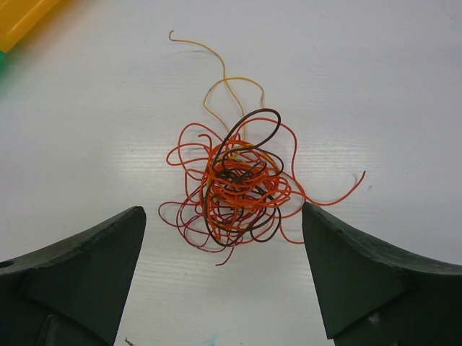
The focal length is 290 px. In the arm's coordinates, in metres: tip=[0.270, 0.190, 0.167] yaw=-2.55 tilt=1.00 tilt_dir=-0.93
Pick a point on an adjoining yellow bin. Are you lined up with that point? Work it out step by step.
Adjoining yellow bin: at (19, 14)
Going straight down, the gripper lands at: (237, 211)
Offset right in the image ≈ -0.210 m
Offset up in the image ≈ 0.193 m
Image right, in the arm's axes = (cos(yaw), sin(yaw)) = (cos(-2.55), sin(-2.55)) = (-0.830, -0.558)
Image up, in the arm's axes = (-sin(yaw), cos(yaw)) = (0.558, -0.830)
Move = offset right × image right + offset up × image up = -0.210 × (-0.830, -0.558) + 0.193 × (0.558, -0.830) = (0.282, -0.043) m
Target = tip + move = (0.270, 0.190) + (0.282, -0.043) = (0.552, 0.147) m
Distance to move = √(0.282² + (-0.043)²) = 0.285 m
Lined up (within 0.02 m)? 0.285 ≥ 0.02, so no
